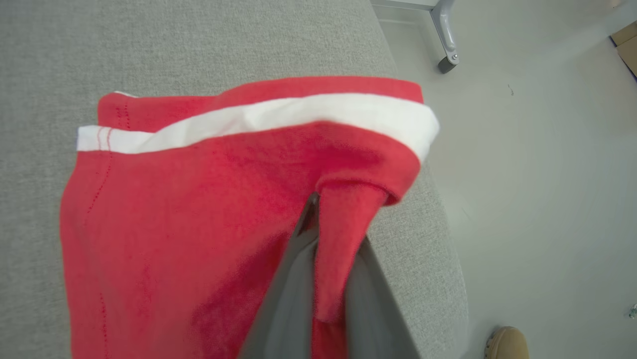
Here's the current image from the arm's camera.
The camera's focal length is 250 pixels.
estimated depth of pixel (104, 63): 0.147 m
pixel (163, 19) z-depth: 0.169 m
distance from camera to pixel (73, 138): 0.133 m
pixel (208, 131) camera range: 0.158 m
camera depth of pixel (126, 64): 0.152 m
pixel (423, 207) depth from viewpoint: 0.212 m
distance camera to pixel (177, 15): 0.173 m
